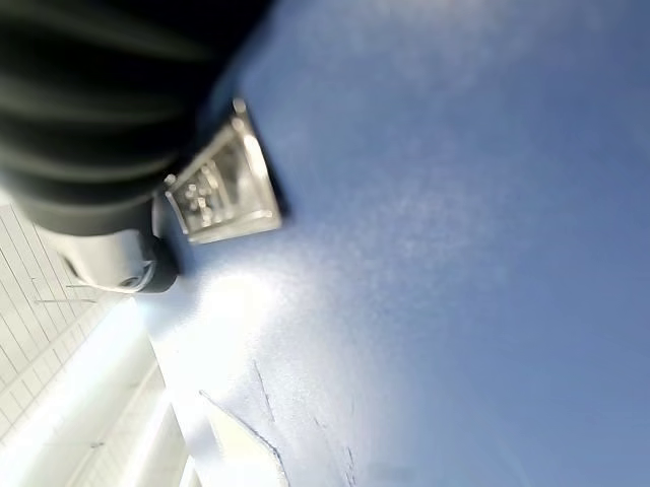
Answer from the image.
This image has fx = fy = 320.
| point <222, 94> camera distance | 6.1cm |
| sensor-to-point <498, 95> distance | 6.2cm |
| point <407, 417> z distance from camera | 11.7cm |
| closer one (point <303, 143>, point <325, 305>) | point <303, 143> |
